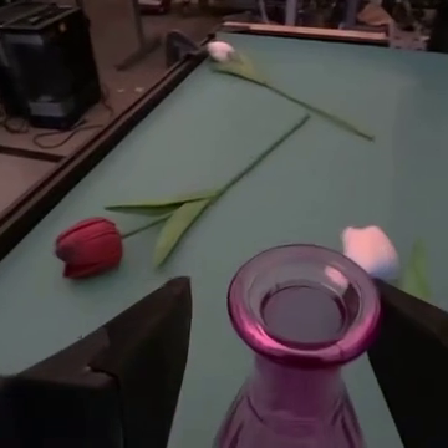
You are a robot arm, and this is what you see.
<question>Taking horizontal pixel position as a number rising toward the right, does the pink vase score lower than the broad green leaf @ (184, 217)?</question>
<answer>No.</answer>
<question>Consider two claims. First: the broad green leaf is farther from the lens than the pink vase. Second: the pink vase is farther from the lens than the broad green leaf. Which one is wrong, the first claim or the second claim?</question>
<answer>The second claim.</answer>
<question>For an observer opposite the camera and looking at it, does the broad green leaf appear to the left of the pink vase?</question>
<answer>No.</answer>
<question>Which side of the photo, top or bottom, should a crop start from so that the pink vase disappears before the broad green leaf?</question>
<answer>Bottom.</answer>
